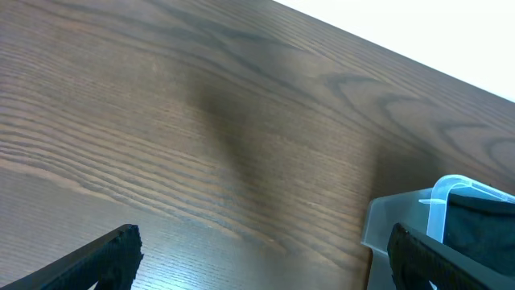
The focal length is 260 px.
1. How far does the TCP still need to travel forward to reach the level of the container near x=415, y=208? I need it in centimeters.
14.0 centimeters.
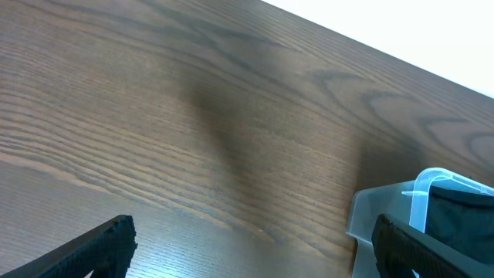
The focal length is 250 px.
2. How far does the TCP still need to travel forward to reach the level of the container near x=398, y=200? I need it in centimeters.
13.9 centimeters.
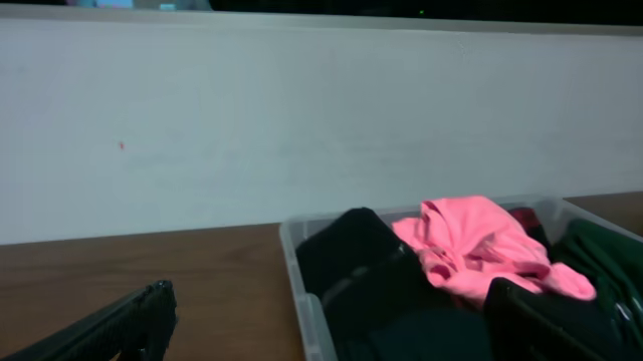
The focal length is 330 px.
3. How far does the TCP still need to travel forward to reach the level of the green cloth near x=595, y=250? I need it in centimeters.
20.1 centimeters.
